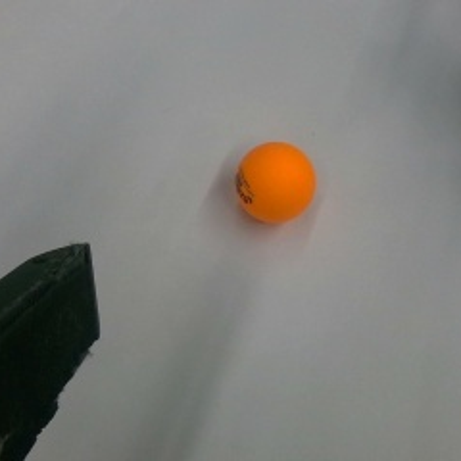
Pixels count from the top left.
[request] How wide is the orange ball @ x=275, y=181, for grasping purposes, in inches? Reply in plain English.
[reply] The span of the orange ball @ x=275, y=181 from edge to edge is 1.5 inches.
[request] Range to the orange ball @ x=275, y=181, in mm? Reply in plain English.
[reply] From where the picture was taken, the orange ball @ x=275, y=181 is about 196 millimetres away.
